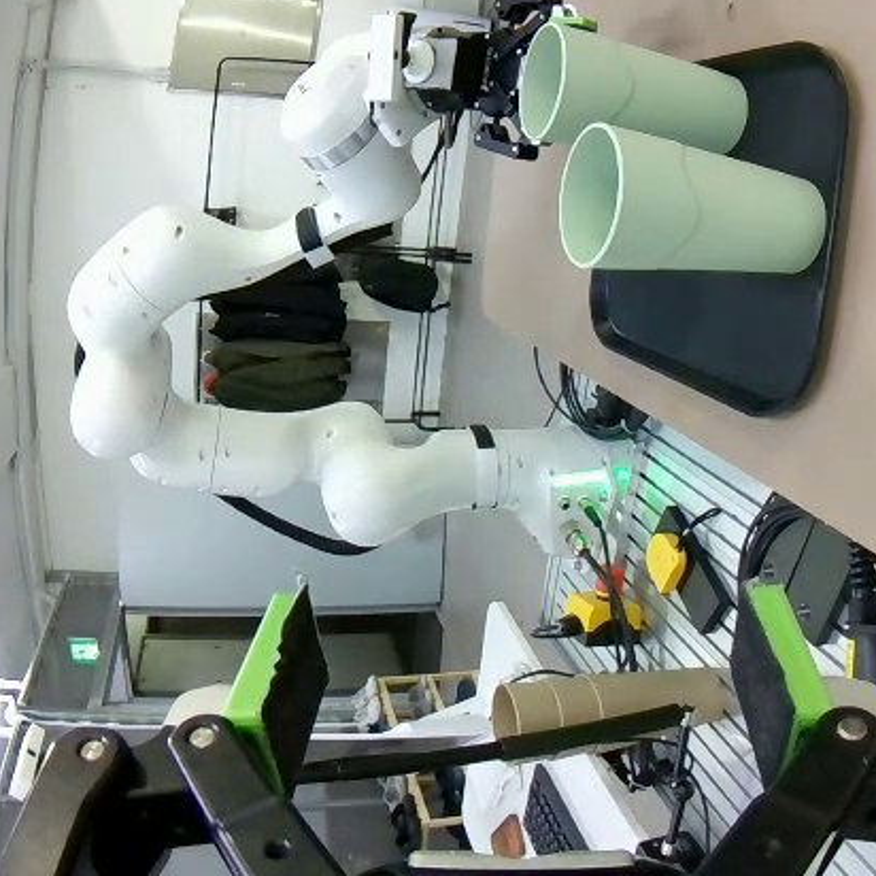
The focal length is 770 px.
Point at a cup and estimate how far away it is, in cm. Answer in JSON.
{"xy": [647, 200], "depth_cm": 41.4}
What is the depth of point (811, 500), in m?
0.48
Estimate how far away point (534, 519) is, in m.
1.03
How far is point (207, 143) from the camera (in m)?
4.00
